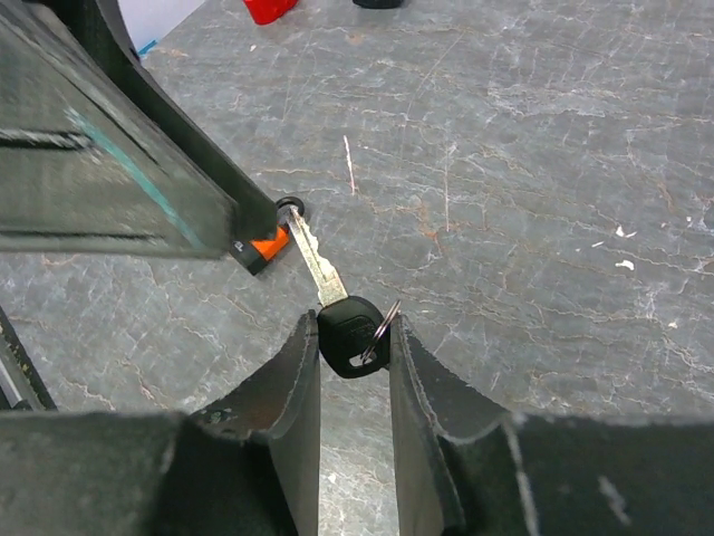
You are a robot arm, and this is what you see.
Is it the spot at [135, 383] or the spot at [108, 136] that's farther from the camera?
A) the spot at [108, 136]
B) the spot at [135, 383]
B

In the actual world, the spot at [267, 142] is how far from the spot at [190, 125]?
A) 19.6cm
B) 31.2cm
B

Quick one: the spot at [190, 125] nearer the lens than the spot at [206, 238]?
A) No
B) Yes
A

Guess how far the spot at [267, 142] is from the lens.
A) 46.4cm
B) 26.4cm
A

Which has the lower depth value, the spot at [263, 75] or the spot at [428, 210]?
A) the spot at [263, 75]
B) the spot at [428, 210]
B

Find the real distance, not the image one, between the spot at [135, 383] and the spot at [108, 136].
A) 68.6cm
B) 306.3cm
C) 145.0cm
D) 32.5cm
D

